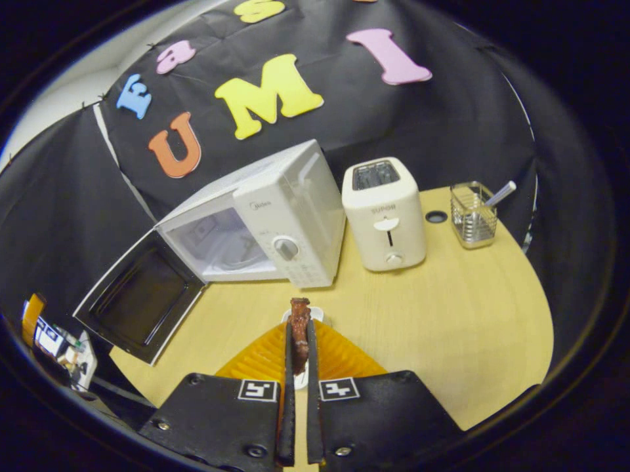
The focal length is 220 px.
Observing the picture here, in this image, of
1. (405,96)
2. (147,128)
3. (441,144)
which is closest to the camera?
(405,96)

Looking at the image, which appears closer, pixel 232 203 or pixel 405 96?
pixel 232 203

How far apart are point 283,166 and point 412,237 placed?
9.63 inches

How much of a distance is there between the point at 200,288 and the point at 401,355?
542 mm

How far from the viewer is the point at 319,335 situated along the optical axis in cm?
11.4

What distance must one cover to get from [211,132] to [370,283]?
0.79 metres

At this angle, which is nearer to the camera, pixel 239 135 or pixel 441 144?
pixel 441 144

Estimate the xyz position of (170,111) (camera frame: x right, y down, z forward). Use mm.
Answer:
(-583, -609, 579)

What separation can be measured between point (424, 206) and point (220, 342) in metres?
0.65

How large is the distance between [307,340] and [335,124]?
0.66 metres

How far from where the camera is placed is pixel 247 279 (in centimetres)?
48.3

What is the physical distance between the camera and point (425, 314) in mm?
276

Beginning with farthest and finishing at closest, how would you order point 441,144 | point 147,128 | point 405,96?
point 147,128 → point 441,144 → point 405,96

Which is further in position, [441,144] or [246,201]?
[441,144]

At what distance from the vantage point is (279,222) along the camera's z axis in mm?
311

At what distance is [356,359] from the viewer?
0.280 feet

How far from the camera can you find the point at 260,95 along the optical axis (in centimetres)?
54.1

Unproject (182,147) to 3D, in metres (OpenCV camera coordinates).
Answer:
(-0.551, -0.440, 0.691)

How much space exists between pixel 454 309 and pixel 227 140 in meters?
0.86

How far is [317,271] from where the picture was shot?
14.38 inches

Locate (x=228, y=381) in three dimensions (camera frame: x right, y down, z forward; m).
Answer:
(-0.031, 0.063, 0.056)

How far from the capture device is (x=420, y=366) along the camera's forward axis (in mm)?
207

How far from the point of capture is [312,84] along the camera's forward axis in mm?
495
